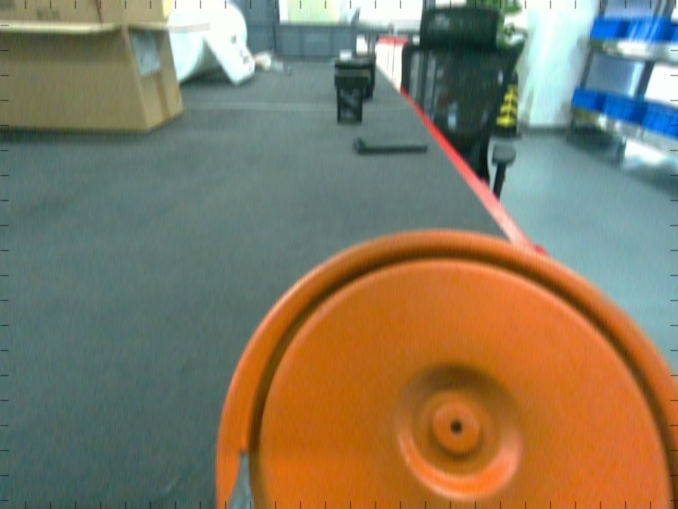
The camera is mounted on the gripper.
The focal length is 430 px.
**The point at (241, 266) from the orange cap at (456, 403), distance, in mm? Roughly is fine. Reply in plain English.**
A string stretched from the point at (241, 266) to the orange cap at (456, 403) would measure 481 millimeters.

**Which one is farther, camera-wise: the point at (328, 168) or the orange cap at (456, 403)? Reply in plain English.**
When the point at (328, 168) and the orange cap at (456, 403) are compared by camera distance, the farther is the point at (328, 168).

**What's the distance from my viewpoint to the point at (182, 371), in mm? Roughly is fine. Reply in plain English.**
The point at (182, 371) lies at roughly 395 millimeters from the camera.

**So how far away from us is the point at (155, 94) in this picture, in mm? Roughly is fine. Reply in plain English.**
The point at (155, 94) is at a depth of 1167 millimeters.

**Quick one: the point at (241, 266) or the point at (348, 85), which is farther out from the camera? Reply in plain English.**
Between the point at (348, 85) and the point at (241, 266), the greater distance from the camera belongs to the point at (348, 85).

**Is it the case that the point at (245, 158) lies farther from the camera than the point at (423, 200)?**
yes

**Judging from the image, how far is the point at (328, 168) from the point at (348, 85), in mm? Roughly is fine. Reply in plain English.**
The point at (328, 168) and the point at (348, 85) are 422 millimeters apart.

